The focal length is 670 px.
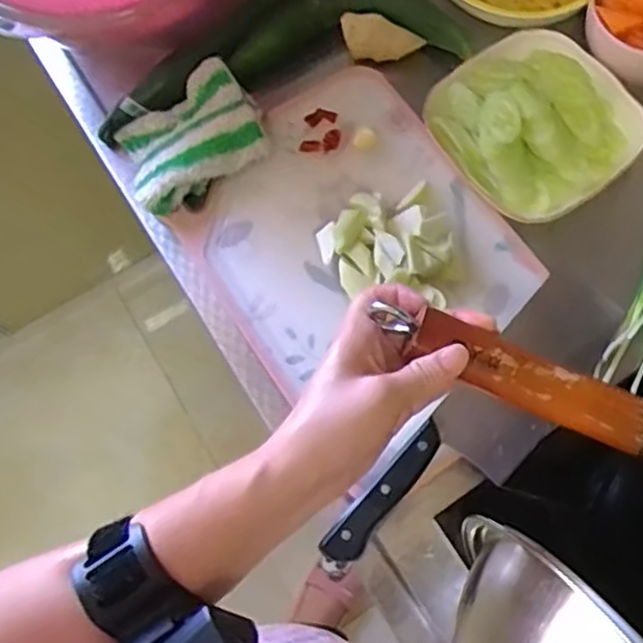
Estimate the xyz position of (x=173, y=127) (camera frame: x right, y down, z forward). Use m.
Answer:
(-0.132, -0.182, 0.661)

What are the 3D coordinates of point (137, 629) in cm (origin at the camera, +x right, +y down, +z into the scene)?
(-8.0, 14.0, 32.4)

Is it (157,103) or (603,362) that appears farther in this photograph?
(157,103)

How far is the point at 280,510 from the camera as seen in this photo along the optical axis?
329mm

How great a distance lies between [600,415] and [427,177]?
12.79 inches

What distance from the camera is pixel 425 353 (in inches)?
13.79

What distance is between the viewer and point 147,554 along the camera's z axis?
328mm

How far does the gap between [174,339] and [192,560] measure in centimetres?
114.6

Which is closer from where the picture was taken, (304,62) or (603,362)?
(603,362)

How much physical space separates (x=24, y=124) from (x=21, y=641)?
1.111 m

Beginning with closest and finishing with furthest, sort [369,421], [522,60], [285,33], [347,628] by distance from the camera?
[369,421], [522,60], [285,33], [347,628]

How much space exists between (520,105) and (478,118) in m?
0.039

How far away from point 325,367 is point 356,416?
3.4cm

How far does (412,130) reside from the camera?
24.82 inches

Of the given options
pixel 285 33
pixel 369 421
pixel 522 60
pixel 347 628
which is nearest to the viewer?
pixel 369 421

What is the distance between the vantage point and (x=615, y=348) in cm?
54.1

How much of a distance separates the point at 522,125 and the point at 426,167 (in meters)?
0.096

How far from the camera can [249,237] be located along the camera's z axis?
0.621 metres

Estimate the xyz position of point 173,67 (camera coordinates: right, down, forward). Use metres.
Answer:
(-0.134, -0.241, 0.668)

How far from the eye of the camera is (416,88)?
68.0 cm

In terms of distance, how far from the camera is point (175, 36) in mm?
662

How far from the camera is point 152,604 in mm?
326

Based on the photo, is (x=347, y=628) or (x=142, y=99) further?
(x=347, y=628)
